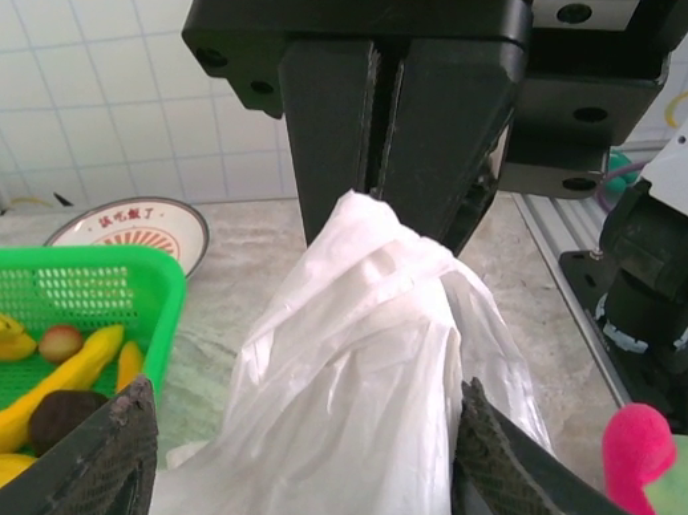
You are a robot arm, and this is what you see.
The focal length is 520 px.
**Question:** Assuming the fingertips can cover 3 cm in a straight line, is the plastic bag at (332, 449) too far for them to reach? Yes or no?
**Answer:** No

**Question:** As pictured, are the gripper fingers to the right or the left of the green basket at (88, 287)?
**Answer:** Right

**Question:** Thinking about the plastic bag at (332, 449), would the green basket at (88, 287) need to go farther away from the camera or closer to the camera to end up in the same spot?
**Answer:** Closer

